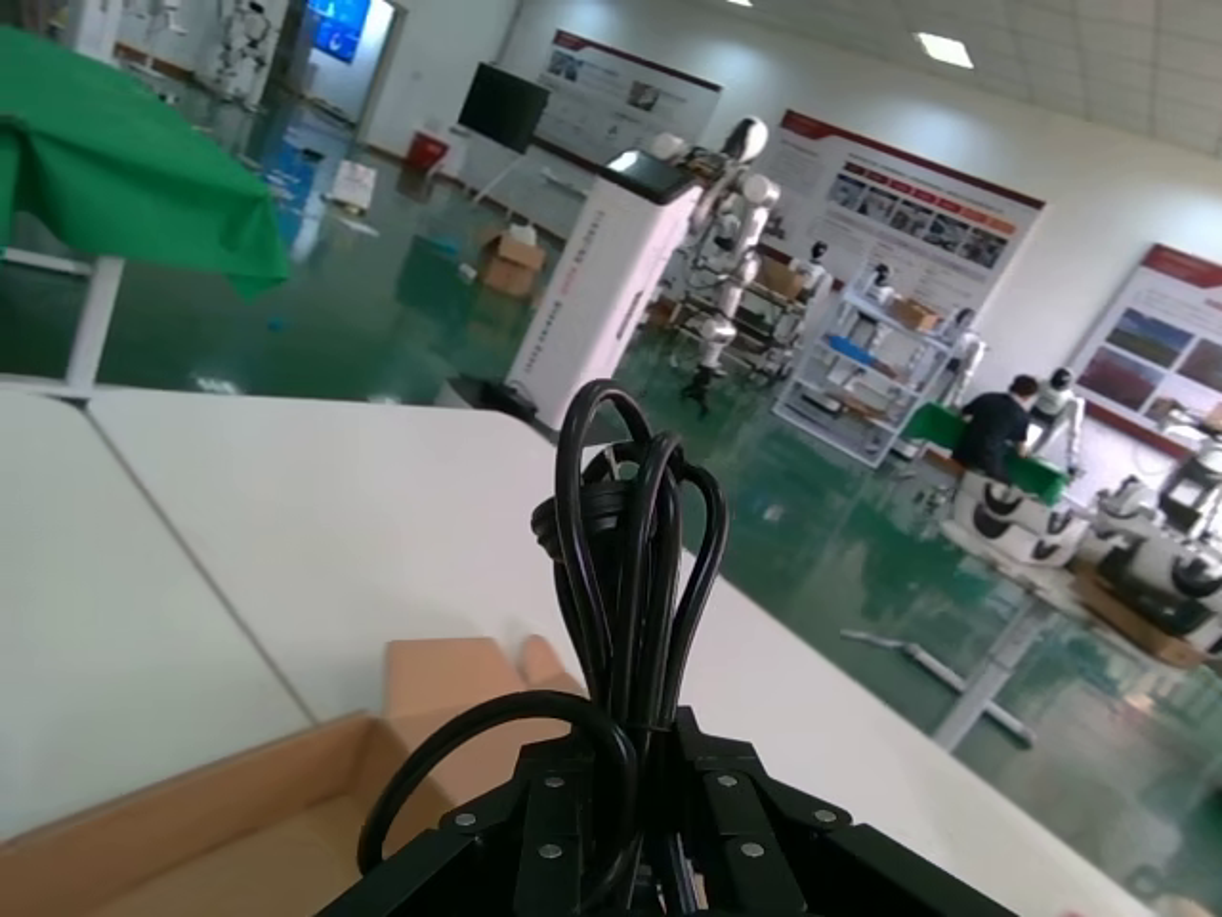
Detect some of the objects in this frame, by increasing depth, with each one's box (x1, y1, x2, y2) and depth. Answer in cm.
open cardboard box: [0, 636, 580, 917], 38.3 cm
green tablecloth: [0, 27, 288, 292], 161.0 cm
brown cardboard box: [1075, 565, 1207, 669], 169.4 cm
white robot control cabinet: [953, 472, 1090, 567], 182.5 cm
white robot control cabinet: [506, 118, 779, 430], 245.8 cm
black monitor: [600, 151, 697, 206], 247.1 cm
green tablecloth: [903, 403, 1069, 506], 555.9 cm
wall poster: [1073, 245, 1222, 432], 558.7 cm
white robot control cabinet: [202, 0, 286, 109], 597.7 cm
brown cardboard box: [890, 296, 939, 332], 600.1 cm
brown cardboard box: [479, 233, 546, 298], 608.2 cm
wall poster: [758, 111, 1044, 315], 612.8 cm
white metal shelf cart: [773, 290, 953, 468], 616.3 cm
wall poster: [537, 31, 722, 166], 644.0 cm
brown cardboard box: [758, 256, 806, 300], 652.7 cm

